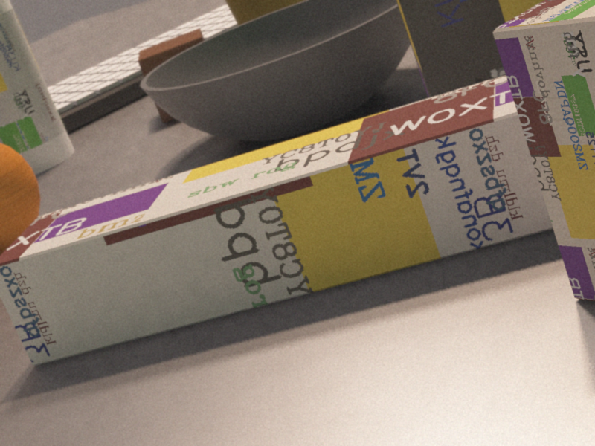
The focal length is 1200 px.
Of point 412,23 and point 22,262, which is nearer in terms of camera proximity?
point 22,262

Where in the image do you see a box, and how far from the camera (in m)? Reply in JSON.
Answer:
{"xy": [276, 224], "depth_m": 0.375}

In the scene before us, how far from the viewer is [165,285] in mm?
389

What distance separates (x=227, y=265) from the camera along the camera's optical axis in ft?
1.258

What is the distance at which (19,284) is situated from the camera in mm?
398

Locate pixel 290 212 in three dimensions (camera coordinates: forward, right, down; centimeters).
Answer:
(37.3, -0.2, -0.3)

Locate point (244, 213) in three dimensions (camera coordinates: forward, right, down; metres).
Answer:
(0.376, -0.017, -0.003)

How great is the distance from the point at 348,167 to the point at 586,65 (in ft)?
0.347

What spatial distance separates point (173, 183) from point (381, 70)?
0.178 m

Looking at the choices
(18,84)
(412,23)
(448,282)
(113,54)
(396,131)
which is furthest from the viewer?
(113,54)

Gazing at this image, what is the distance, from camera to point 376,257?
374 mm

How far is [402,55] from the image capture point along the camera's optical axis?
22.67 inches

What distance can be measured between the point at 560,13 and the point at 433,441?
0.340ft

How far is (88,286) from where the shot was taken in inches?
15.52

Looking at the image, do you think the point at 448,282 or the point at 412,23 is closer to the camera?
the point at 448,282

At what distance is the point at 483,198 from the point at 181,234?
96 mm

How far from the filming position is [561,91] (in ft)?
0.928

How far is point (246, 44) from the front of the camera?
2.171 feet
